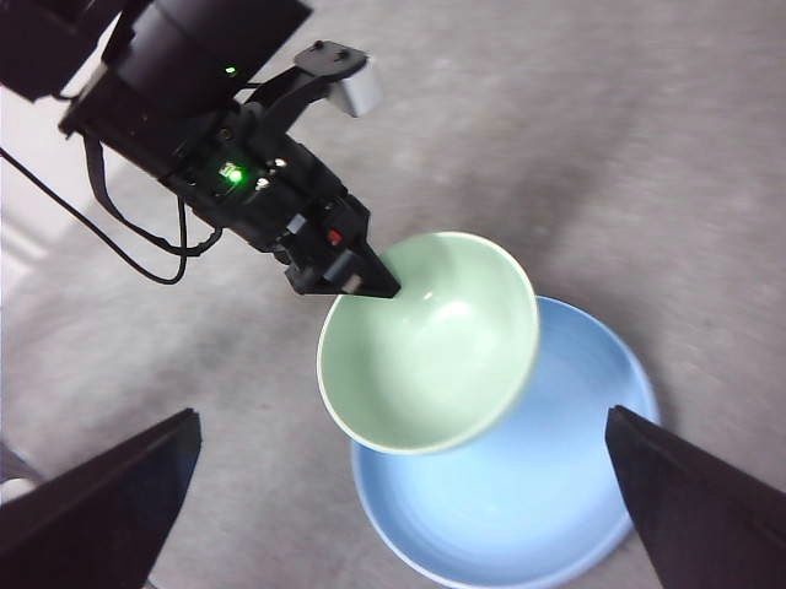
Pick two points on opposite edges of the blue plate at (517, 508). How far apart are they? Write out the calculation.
Physical span ≈ 19.0 cm
Edges: (403, 559), (642, 370)
Span in pixels = √((642 − 403)² + (559 − 370)²) = 305 px
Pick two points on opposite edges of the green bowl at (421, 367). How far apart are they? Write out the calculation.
Physical span ≈ 13.8 cm
Edges: (344, 428), (517, 265)
Span in pixels = √((517 − 344)² + (428 − 265)²) = 238 px
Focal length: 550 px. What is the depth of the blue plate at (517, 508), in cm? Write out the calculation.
Distance from the camera = focal length × physical span ÷ span in pixels = 550 × 19.0 ÷ 305 = 34.3 cm
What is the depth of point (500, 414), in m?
0.290
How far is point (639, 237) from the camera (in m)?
0.428
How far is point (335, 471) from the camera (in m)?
0.418
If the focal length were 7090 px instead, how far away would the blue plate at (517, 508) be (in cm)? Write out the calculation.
Distance from the camera = focal length × physical span ÷ span in pixels = 7090 × 19.0 ÷ 305 = 441.7 cm
